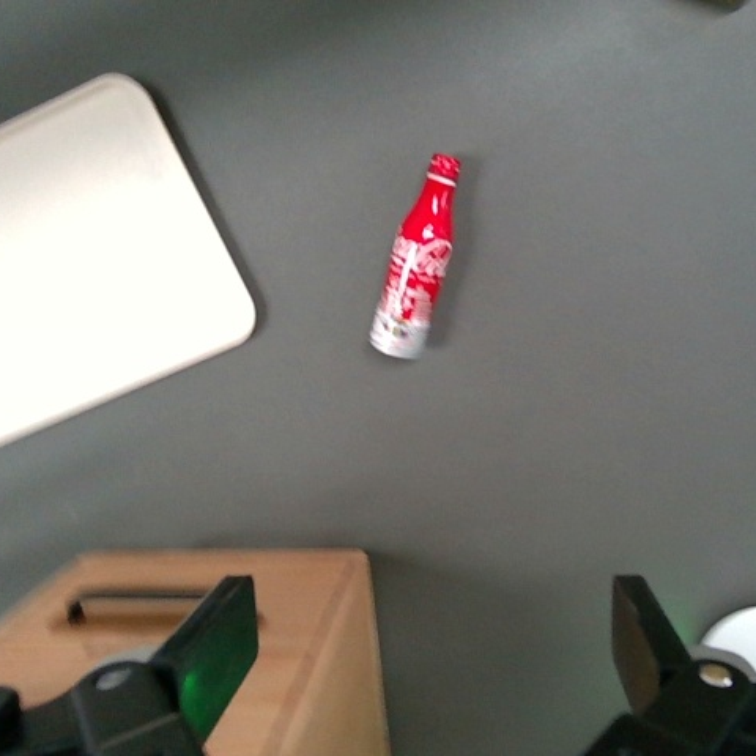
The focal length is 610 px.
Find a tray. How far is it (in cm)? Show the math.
Position in the image: (81, 252)
Edge pixels: (0, 125), (116, 398)
Size in pixels = √((116 - 0)² + (398 - 125)²) = 297 px
Physical size ≈ 28.1 cm
Depth = focal length × physical size / size in pixels = 610 × 28.1 / 297 = 57.7 cm
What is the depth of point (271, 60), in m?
0.56
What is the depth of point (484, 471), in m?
0.66
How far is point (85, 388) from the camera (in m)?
0.64
